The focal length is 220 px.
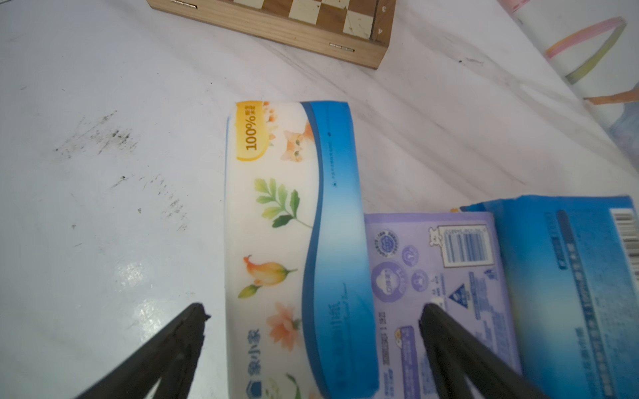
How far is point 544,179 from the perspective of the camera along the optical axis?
22.6cm

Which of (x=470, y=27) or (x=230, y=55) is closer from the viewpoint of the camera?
(x=230, y=55)

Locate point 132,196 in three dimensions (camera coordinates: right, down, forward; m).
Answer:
(-0.147, 0.004, 0.184)

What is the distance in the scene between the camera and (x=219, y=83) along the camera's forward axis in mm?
212

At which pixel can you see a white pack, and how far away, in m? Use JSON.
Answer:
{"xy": [277, 224], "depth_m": 0.102}

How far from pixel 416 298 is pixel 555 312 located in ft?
0.27

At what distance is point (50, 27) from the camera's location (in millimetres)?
208

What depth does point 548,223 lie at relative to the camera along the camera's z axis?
14.0 cm

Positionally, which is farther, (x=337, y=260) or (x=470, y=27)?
(x=470, y=27)

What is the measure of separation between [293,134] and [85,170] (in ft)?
0.63

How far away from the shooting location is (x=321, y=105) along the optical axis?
117 millimetres

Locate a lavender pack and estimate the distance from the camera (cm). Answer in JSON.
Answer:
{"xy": [432, 277], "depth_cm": 13.5}

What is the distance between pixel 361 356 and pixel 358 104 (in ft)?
0.64

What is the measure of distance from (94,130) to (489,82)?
39.1cm

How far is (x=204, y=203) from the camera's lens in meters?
0.19

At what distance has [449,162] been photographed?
8.62 inches

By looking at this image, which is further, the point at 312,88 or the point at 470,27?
the point at 470,27

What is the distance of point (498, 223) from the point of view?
0.497 feet

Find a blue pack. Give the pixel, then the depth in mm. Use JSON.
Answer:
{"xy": [560, 277], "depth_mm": 133}

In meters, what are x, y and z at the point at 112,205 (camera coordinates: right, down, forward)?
(-0.161, 0.011, 0.181)
